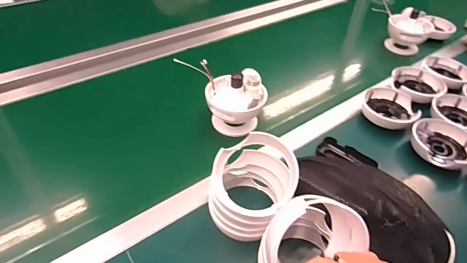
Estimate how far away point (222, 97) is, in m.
0.616
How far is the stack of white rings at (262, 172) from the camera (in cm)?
48.6
